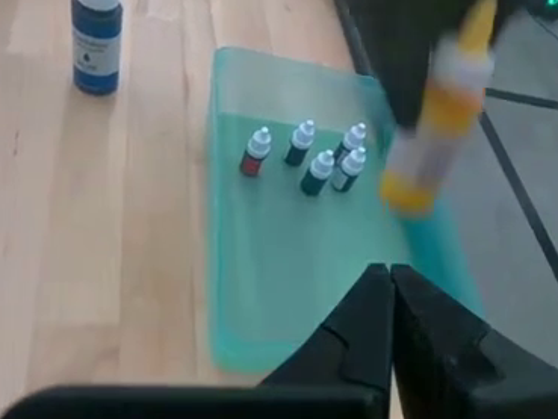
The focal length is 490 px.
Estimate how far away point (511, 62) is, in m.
2.778
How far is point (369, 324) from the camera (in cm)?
7.6
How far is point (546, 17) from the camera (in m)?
3.374
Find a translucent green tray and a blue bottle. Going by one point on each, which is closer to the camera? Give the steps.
Translucent green tray: at (295, 244), depth ≈ 39.7 cm
Blue bottle: at (97, 9), depth ≈ 34.9 cm
Compare the depths: 34.9 < 39.7
Answer: blue bottle
